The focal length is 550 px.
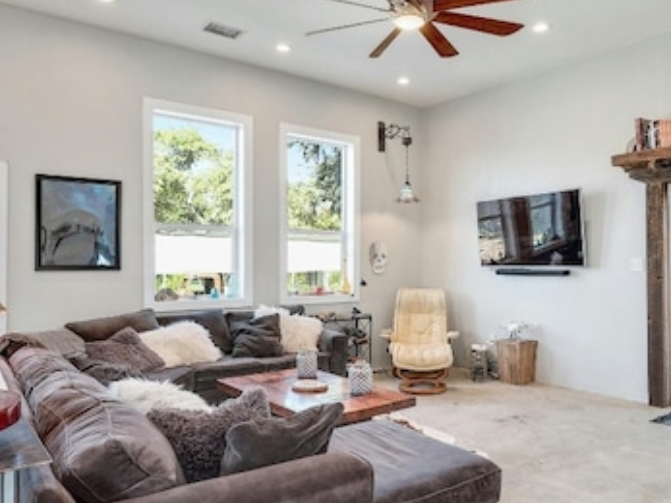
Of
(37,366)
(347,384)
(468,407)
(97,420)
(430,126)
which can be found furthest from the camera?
(430,126)

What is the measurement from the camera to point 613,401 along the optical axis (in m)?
4.84

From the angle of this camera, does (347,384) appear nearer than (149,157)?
Yes

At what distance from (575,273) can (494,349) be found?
1358mm

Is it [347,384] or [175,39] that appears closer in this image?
[347,384]

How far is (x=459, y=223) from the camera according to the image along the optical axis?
22.4 feet

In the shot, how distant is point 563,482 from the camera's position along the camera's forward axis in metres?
3.03

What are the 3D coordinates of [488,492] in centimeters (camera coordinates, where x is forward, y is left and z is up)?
(211, -63, -99)

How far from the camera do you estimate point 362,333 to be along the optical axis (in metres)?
6.38

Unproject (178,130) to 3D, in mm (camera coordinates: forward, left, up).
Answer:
(5689, 1459, 1126)

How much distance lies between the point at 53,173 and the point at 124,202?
0.57 metres

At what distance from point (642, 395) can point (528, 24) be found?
347cm

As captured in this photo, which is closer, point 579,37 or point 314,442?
point 314,442

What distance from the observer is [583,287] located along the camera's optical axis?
5.38 meters

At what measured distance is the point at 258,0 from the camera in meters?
4.59

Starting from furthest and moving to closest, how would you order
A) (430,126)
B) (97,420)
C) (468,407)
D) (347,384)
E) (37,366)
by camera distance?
(430,126)
(468,407)
(347,384)
(37,366)
(97,420)

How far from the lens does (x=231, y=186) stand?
5.95 m

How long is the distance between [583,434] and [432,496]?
2539 millimetres

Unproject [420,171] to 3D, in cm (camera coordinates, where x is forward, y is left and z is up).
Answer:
(734, -116, 103)

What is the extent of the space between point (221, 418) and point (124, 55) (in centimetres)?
442

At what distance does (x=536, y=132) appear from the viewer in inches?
233

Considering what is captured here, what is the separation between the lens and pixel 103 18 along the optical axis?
5.09 m

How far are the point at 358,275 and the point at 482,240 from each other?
1522 mm
